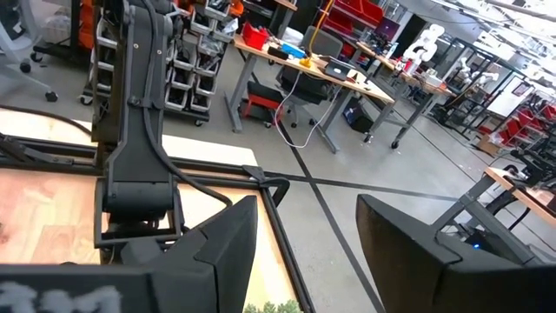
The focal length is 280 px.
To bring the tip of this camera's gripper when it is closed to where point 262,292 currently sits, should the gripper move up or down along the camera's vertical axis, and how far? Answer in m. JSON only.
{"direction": "down", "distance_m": 0.243}

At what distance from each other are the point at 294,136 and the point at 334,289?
1705 mm

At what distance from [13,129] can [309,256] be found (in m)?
1.584

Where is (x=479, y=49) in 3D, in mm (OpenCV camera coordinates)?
(3506, -1893, 4889)

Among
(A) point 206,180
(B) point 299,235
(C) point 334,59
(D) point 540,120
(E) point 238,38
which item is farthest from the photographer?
(D) point 540,120

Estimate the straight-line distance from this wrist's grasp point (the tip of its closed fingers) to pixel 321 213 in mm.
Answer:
2149

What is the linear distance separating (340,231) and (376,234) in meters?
2.146

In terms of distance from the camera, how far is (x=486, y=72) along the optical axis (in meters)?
4.996

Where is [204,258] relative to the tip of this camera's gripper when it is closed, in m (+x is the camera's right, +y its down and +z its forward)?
(-0.026, 0.003, -0.049)

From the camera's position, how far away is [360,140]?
3769mm

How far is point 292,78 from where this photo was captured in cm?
287.6

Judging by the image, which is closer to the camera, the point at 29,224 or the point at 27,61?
the point at 29,224

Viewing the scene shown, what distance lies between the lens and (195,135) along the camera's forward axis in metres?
2.281

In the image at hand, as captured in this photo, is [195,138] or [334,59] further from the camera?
[334,59]

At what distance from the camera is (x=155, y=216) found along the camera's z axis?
0.293 m

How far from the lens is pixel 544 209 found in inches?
73.20

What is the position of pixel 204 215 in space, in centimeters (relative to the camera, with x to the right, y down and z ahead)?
(-16.7, 12.8, 63.2)

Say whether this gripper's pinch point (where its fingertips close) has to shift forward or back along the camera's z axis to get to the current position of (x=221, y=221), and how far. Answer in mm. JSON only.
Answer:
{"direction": "back", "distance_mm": 29}

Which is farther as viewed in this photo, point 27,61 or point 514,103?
point 514,103

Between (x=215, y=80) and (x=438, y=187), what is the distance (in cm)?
305.9

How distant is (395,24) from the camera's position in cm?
434.7

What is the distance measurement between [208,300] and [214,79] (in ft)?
7.724

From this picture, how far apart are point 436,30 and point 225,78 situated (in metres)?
2.465

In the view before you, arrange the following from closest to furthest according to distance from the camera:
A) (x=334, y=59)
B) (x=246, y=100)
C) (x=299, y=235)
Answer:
(x=299, y=235) < (x=334, y=59) < (x=246, y=100)

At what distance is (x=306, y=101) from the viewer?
3.081 meters

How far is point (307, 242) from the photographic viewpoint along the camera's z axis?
1.895m

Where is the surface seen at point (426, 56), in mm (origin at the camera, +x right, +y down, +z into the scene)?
(1712, -1176, 3257)
